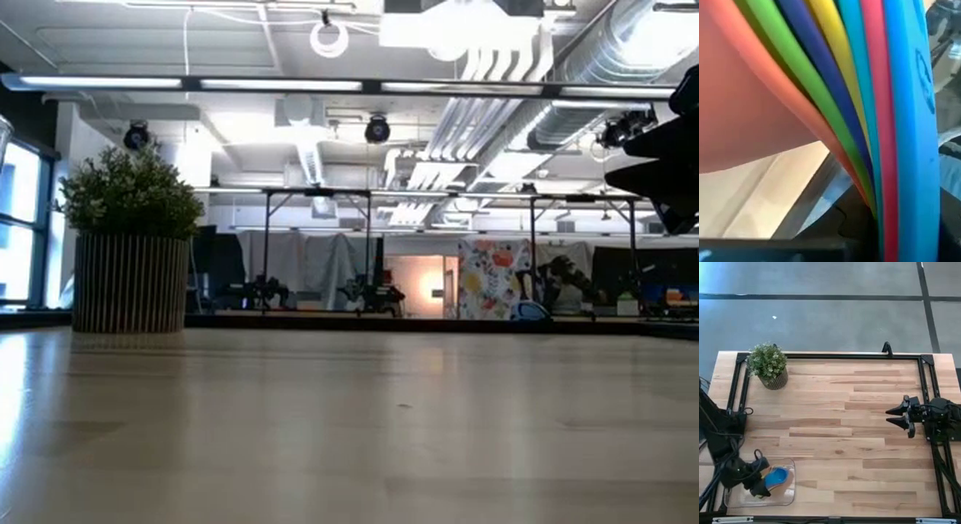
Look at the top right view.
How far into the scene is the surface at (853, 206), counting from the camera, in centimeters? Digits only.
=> 7.3
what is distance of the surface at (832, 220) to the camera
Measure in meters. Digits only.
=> 0.066
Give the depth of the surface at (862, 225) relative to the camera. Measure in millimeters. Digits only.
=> 64
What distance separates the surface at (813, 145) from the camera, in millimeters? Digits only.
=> 206
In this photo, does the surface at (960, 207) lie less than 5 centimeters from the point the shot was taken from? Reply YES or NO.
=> NO
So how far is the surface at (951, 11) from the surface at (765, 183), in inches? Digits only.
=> 9.3
